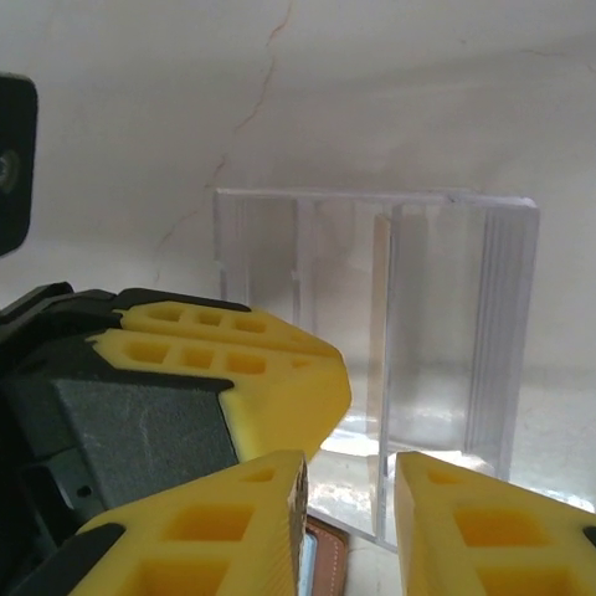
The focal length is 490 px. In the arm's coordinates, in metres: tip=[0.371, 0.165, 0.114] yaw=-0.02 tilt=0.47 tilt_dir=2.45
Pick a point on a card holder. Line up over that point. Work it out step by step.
Card holder: pixel (328, 560)
Where the gripper would land: (447, 344)
Gap right in the image ≈ -0.049 m
Gap up in the image ≈ -0.108 m
Image right, in the arm's axes = (cos(yaw), sin(yaw)) = (cos(-0.02), sin(-0.02)) = (1.000, -0.020)
Image up, in the arm's axes = (-sin(yaw), cos(yaw)) = (0.020, 1.000)
Move = gap right × image right + gap up × image up = -0.049 × (1.000, -0.020) + (-0.108) × (0.020, 1.000) = (-0.051, -0.107) m
Goal = tip + move = (0.371, 0.165) + (-0.051, -0.107) = (0.320, 0.058) m
Length of the move = √((-0.051)² + (-0.107)²) = 0.119 m
Lined up before moving (within 0.02 m)? 0.119 ≥ 0.02, so no
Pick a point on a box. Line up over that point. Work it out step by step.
Box: pixel (446, 312)
Where the gripper would land: (447, 344)
Gap right in the image ≈ -0.001 m
Gap up in the image ≈ 0.012 m
Image right, in the arm's axes = (cos(yaw), sin(yaw)) = (cos(-0.02), sin(-0.02)) = (1.000, -0.020)
Image up, in the arm's axes = (-sin(yaw), cos(yaw)) = (0.020, 1.000)
Move = gap right × image right + gap up × image up = -0.001 × (1.000, -0.020) + 0.012 × (0.020, 1.000) = (-0.001, 0.012) m
Goal = tip + move = (0.371, 0.165) + (-0.001, 0.012) = (0.370, 0.177) m
Length of the move = √((-0.001)² + 0.012²) = 0.012 m
Lined up before moving (within 0.02 m)? 0.012 < 0.02, so yes
